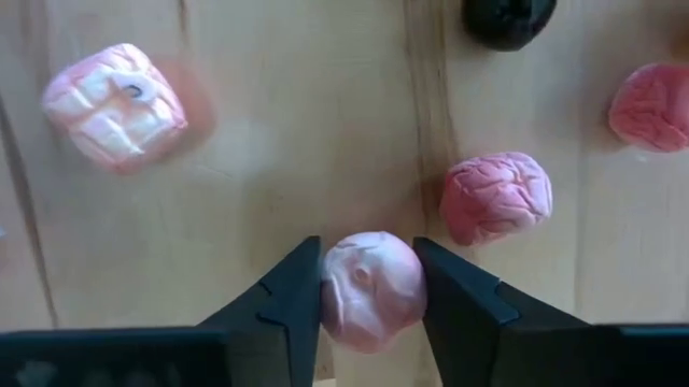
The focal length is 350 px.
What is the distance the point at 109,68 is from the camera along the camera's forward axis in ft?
0.257

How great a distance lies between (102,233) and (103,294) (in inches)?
0.78

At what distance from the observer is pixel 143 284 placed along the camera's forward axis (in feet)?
0.363

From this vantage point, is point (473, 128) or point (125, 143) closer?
point (125, 143)

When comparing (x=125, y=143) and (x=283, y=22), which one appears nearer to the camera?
(x=125, y=143)

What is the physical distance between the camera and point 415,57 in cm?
10.6

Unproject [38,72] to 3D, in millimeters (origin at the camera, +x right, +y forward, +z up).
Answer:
(-86, 98, 34)

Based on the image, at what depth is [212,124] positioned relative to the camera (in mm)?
104

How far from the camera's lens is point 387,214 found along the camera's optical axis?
0.113 metres

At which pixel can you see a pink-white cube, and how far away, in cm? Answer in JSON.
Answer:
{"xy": [113, 90], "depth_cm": 7.8}

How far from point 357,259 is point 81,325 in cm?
9.4

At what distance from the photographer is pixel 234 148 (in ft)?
0.348

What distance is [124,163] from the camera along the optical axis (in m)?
0.083

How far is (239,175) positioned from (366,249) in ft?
0.151

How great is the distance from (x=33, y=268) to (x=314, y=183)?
90 mm

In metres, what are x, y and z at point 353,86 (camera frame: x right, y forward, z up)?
(0.003, 0.106, 0.032)

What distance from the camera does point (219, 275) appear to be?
11.2 cm
